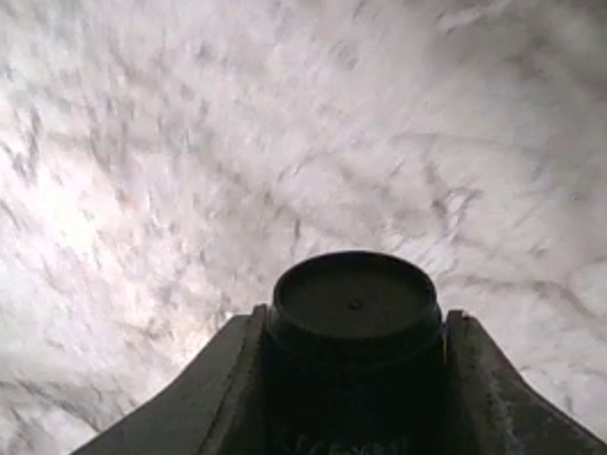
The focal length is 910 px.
The black coffee capsule at (352, 311) appears at a camera distance of 0.14 m.
The extra depth of point (5, 244) over point (511, 421) is 0.16 m.
The actual distance between point (235, 295) and the black coffee capsule at (352, 311) is close to 0.12 m.
The distance from the camera to point (306, 3) is 0.23 m.
From the viewpoint of this photo, point (235, 295) is 0.26 m away.
Seen from the camera, point (546, 375) lies at a depth of 0.26 m.
